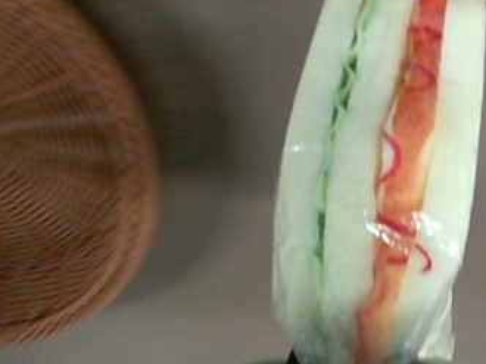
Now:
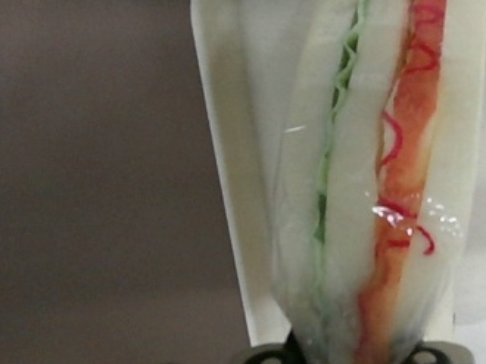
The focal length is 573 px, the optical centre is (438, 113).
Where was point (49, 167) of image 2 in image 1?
hidden
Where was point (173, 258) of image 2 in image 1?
hidden
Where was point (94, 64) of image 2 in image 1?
hidden
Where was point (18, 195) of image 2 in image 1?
hidden
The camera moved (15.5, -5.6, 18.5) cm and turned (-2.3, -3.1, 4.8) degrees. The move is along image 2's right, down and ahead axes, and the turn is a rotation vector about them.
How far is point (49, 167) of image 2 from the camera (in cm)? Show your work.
In image 1: hidden, so can't triangulate
Depth ≈ 21.2 cm
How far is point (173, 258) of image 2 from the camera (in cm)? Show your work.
In image 1: hidden, so can't triangulate
Depth ≈ 22.9 cm
